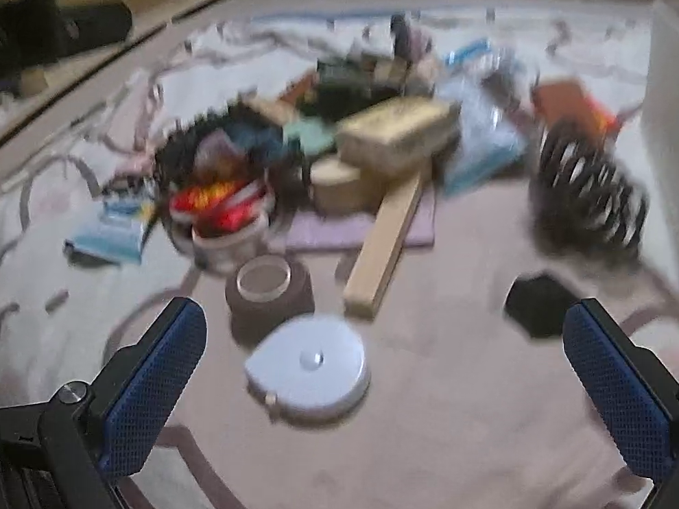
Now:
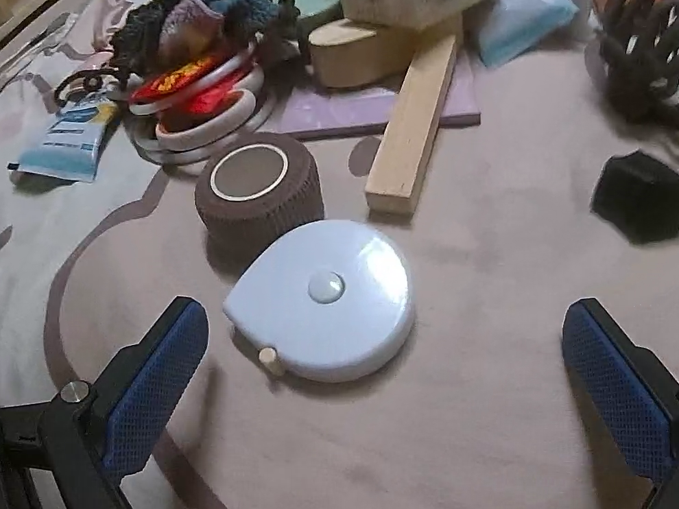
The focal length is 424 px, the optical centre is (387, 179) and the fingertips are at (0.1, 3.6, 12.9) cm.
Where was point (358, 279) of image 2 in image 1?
[333, 354]
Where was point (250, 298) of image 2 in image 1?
[260, 363]
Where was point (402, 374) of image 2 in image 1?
[358, 419]
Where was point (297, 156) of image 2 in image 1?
[297, 271]
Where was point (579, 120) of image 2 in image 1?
[510, 244]
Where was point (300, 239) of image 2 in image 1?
[296, 325]
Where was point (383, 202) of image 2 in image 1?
[355, 303]
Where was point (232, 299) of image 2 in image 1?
[249, 363]
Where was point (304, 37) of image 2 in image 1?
[307, 168]
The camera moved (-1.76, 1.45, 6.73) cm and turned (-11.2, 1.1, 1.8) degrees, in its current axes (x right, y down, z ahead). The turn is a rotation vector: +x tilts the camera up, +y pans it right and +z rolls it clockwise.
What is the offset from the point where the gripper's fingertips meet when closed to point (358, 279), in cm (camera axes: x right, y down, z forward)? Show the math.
Same point in image 1: (333, 354)
Lens distortion: too large to triangulate
Estimated depth: about 11.9 cm
Right of the camera = (x - centre x) * depth / focal length = (358 - 387) * 11.9 / 424 = -0.8 cm
Down from the camera = (y - centre y) * depth / focal length = (279 - 179) * 11.9 / 424 = 2.8 cm
From the fingertips = (right, down, depth) - fingertips = (-0.8, 2.8, 11.9) - (0.1, 3.6, 12.9) = (-0.9, -0.8, -1.0) cm
Would closing now pinch that exact spot? yes
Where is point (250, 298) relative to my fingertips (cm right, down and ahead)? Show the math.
Same point in image 1: (260, 363)
Lens distortion: too large to triangulate
Estimated depth: about 11.9 cm
Right of the camera: about -4.1 cm
Down from the camera: about 3.6 cm
From the fingertips = (right, down, depth) - fingertips = (-4.1, 3.6, 11.9) - (0.1, 3.6, 12.9) = (-4.2, 0.0, -1.0) cm
Would closing now pinch that exact spot? maybe
